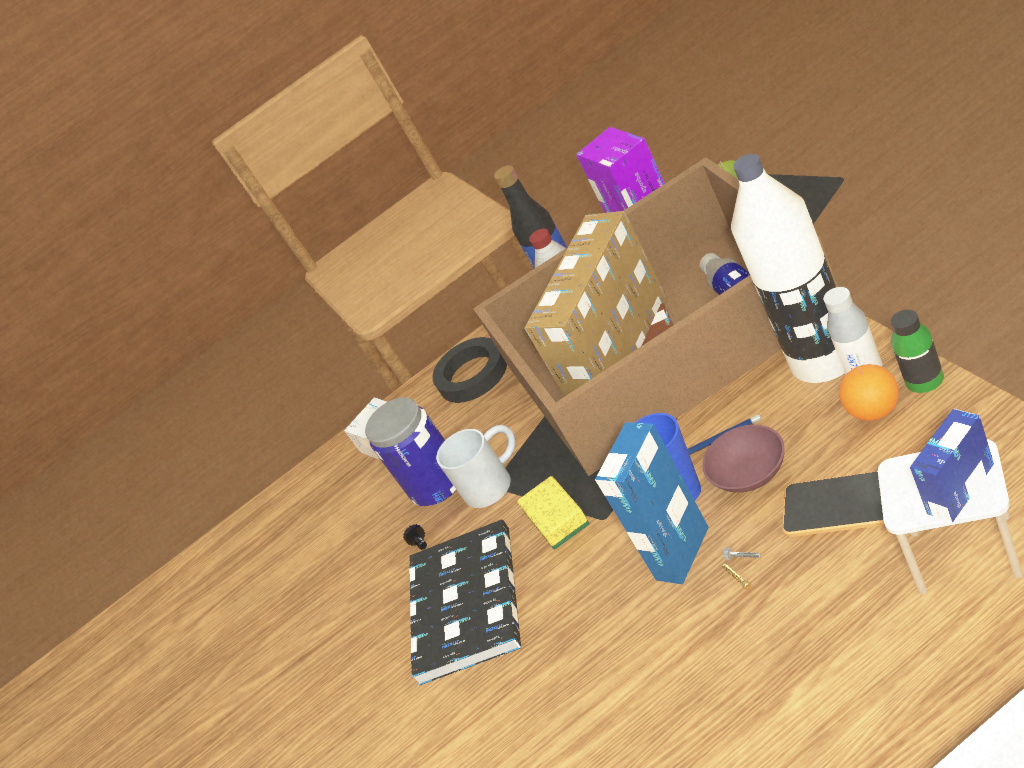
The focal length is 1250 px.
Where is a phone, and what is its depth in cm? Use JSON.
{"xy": [832, 505], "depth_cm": 138.7}
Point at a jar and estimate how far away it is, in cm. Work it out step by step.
Location: (410, 450)
Opposite edges: (380, 406), (448, 496)
Apparent span = sqrt((448 - 380)^2 + (496 - 406)^2) = 113 px
Actual span ≈ 15.3 cm
Depth = focal length * actual span / apparent span = 1250 * 15.3 / 113 = 169.2 cm
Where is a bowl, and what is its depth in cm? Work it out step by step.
Location: (744, 458)
Opposite edges: (703, 459), (783, 459)
Apparent span = 783 - 703 = 80 px
Actual span ≈ 9.5 cm
Depth = focal length * actual span / apparent span = 1250 * 9.5 / 80 = 148.4 cm
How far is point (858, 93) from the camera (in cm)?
333.5
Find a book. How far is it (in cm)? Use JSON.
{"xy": [462, 603], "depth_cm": 151.7}
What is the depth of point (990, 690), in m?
1.161
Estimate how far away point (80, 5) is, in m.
3.340
